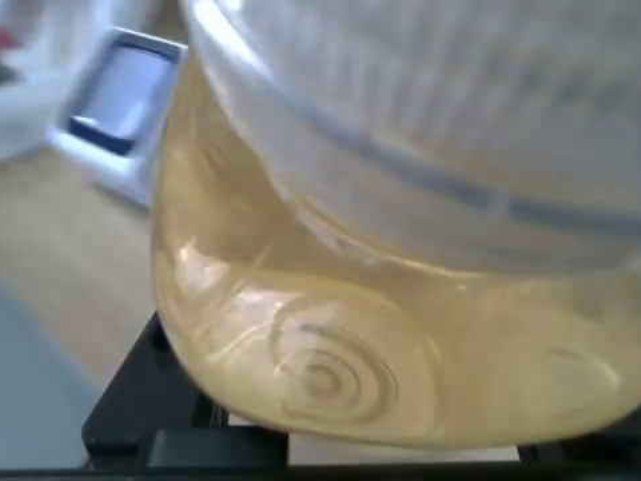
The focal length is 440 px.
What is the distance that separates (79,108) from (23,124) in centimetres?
8.4

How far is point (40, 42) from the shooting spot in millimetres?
468

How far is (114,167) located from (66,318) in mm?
124

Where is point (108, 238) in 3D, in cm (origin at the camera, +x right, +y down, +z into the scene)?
(-17.3, -0.2, 35.4)

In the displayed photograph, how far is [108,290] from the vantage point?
1.095 feet

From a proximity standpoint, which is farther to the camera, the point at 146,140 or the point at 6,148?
the point at 6,148

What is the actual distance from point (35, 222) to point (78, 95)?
126mm

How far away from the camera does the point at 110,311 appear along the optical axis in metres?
0.326

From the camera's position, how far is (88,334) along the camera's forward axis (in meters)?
0.322

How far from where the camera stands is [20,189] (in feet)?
1.319

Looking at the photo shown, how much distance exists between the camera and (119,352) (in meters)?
0.310

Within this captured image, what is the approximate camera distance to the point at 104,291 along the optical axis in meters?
0.334

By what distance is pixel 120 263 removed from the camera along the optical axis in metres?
0.341

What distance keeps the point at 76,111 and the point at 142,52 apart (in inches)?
2.62

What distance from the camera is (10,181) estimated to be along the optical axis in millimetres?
410

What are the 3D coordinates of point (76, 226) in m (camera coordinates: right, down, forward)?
(-0.206, -0.012, 0.367)

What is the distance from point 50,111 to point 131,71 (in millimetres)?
101

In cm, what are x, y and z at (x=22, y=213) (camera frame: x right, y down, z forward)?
(-26.9, -2.5, 38.9)

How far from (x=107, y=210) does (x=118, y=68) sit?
11.4 cm
